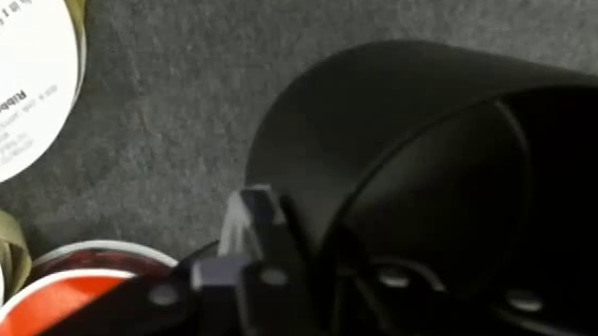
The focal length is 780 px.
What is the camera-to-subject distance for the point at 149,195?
0.304 m

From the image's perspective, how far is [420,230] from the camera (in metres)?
0.240

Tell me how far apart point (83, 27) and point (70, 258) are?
0.299 feet

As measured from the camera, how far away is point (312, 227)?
0.504 ft

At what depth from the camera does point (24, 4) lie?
25.4 centimetres

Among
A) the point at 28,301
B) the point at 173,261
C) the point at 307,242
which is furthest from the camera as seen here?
the point at 173,261

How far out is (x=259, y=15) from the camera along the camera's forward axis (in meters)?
0.289

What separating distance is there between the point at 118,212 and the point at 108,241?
1.3 centimetres

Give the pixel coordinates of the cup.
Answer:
[378, 92]

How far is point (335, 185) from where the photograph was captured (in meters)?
0.156

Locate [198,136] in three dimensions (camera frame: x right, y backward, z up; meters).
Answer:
(-0.039, -0.299, 0.012)

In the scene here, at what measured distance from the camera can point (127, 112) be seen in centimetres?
29.3

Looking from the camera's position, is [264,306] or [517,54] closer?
[264,306]

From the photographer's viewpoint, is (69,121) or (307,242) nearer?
(307,242)

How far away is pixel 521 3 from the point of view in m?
0.301

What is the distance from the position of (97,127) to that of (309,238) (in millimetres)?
164

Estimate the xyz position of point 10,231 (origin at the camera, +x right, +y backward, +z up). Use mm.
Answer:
(-110, -288, -25)
